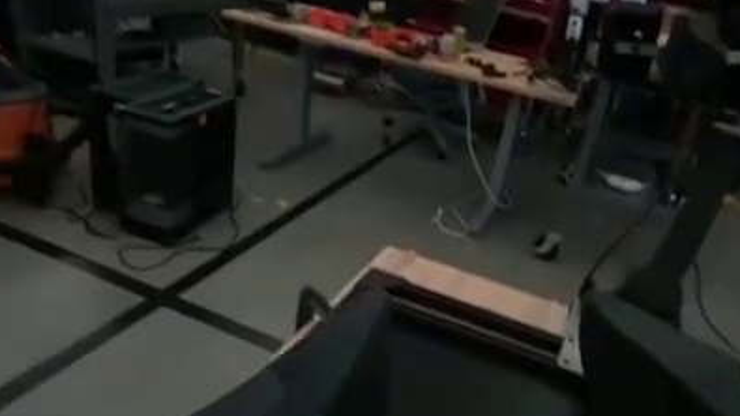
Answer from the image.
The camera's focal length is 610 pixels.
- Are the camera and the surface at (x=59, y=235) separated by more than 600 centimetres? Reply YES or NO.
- NO.
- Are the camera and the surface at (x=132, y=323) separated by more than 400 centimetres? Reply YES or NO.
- NO.
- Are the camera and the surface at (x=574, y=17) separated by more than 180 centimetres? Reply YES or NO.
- YES.
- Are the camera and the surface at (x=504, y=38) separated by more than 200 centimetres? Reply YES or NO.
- YES.
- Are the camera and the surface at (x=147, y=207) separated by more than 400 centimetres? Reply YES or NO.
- NO.
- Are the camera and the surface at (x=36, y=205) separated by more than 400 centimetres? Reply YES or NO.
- NO.
